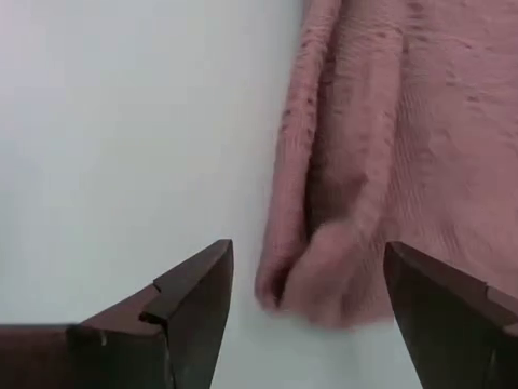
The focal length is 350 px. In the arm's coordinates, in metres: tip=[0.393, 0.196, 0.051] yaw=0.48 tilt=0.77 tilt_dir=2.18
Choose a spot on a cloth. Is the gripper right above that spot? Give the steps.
Cloth: pixel (447, 151)
Where the gripper would land: (311, 271)
Gap right in the picture ≈ 0.068 m
Gap up in the picture ≈ 0.062 m
Picture right, in the arm's axes = (cos(yaw), sin(yaw)) = (cos(0.48), sin(0.48)) = (0.887, 0.462)
Picture up, in the arm's axes = (-sin(yaw), cos(yaw)) = (-0.462, 0.887)
Move = gap right × picture right + gap up × picture up = 0.068 × (0.887, 0.462) + 0.062 × (-0.462, 0.887) = (0.032, 0.086) m
New position = tip + move = (0.393, 0.196) + (0.032, 0.086) = (0.425, 0.282) m
Distance to move = √(0.032² + 0.086²) = 0.092 m
Lined up (within 0.02 m)? 0.092 ≥ 0.02, so no
